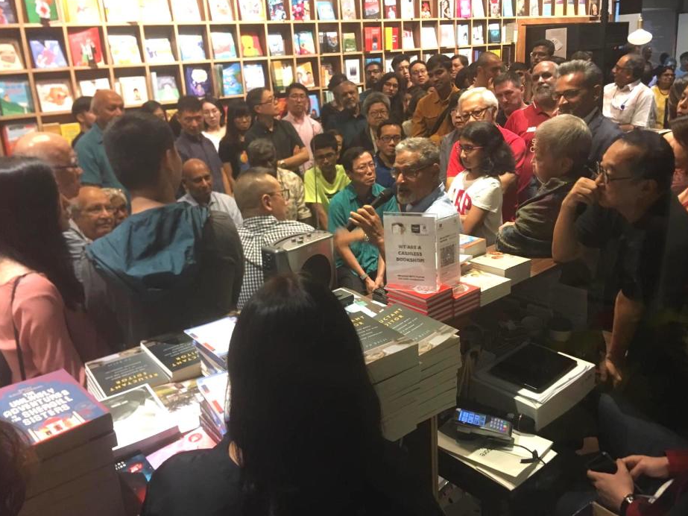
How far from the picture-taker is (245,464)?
96 cm

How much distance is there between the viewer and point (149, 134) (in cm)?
152

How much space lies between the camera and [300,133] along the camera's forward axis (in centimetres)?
407

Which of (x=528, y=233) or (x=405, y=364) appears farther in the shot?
(x=528, y=233)

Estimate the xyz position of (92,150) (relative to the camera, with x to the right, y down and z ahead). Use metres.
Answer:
(-1.45, -0.62, 3.22)

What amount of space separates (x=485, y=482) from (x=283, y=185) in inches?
74.8

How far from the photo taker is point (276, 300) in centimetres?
92

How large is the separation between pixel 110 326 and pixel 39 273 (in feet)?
0.91

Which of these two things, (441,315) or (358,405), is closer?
(358,405)

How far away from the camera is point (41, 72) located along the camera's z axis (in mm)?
3916

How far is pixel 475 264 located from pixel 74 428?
1.33 meters

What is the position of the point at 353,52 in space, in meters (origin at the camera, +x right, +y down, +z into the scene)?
(0.07, -1.53, 4.15)

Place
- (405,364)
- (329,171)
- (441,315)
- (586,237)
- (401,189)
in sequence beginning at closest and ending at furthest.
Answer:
(405,364)
(441,315)
(586,237)
(401,189)
(329,171)

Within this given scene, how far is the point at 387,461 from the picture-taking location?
1.03 m

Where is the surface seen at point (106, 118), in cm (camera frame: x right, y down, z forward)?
(-149, -87, 350)

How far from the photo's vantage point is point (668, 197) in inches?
64.3

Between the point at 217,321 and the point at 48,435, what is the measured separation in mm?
639

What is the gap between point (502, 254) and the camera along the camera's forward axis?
1.99 meters

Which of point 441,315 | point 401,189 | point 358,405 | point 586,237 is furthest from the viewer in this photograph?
point 401,189

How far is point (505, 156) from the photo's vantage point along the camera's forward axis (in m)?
2.52

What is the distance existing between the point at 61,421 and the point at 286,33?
3340 mm

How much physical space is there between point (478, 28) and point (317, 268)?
3.04 m

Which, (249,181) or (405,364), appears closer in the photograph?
(405,364)
